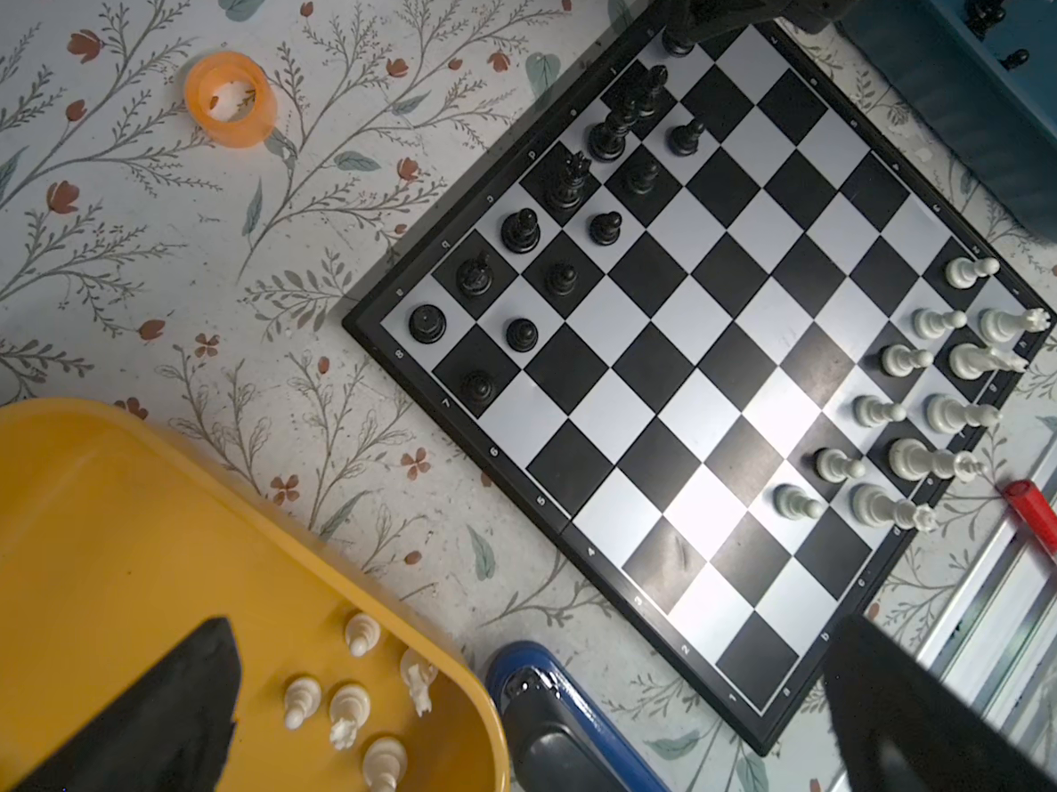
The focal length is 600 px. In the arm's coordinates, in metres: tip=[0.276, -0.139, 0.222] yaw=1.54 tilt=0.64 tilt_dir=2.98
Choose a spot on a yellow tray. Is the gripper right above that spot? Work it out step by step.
Yellow tray: at (64, 543)
Going straight down, the gripper lands at: (482, 491)
Offset right in the picture ≈ -0.188 m
Offset up in the picture ≈ -0.018 m
Picture right, in the arm's axes = (cos(yaw), sin(yaw)) = (cos(1.54), sin(1.54)) = (0.031, 1.000)
Picture up, in the arm's axes = (-sin(yaw), cos(yaw)) = (-1.000, 0.031)
Move = offset right * picture right + offset up * picture up = -0.188 * (0.031, 1.000) + (-0.018) * (-1.000, 0.031) = (0.012, -0.189) m
Target = tip + move = (0.276, -0.139) + (0.012, -0.189) = (0.288, -0.328) m
Distance to move = sqrt(0.012^2 + (-0.189)^2) = 0.189 m
Lined up (within 0.02 m)? 0.189 >= 0.02, so no
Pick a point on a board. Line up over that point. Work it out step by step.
Board: at (694, 372)
Going straight down, the gripper lands at: (482, 491)
Offset right in the picture ≈ 0.107 m
Offset up in the picture ≈ 0.055 m
Picture right, in the arm's axes = (cos(yaw), sin(yaw)) = (cos(1.54), sin(1.54)) = (0.031, 1.000)
Picture up, in the arm's axes = (-sin(yaw), cos(yaw)) = (-1.000, 0.031)
Move = offset right * picture right + offset up * picture up = 0.107 * (0.031, 1.000) + 0.055 * (-1.000, 0.031) = (-0.052, 0.109) m
Target = tip + move = (0.276, -0.139) + (-0.052, 0.109) = (0.224, -0.030) m
Distance to move = sqrt((-0.052)^2 + 0.109^2) = 0.121 m
Lined up already (within 0.02 m)? 0.121 >= 0.02, so no
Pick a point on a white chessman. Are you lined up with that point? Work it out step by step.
White chessman: at (1003, 327)
Going straight down, the gripper lands at: (482, 491)
Offset right in the picture ≈ 0.283 m
Offset up in the picture ≈ 0.079 m
Picture right, in the arm's axes = (cos(yaw), sin(yaw)) = (cos(1.54), sin(1.54)) = (0.031, 1.000)
Picture up, in the arm's axes = (-sin(yaw), cos(yaw)) = (-1.000, 0.031)
Move = offset right * picture right + offset up * picture up = 0.283 * (0.031, 1.000) + 0.079 * (-1.000, 0.031) = (-0.070, 0.285) m
Target = tip + move = (0.276, -0.139) + (-0.070, 0.285) = (0.206, 0.146) m
Distance to move = sqrt((-0.070)^2 + 0.285^2) = 0.293 m
Lined up (within 0.02 m)? 0.293 >= 0.02, so no
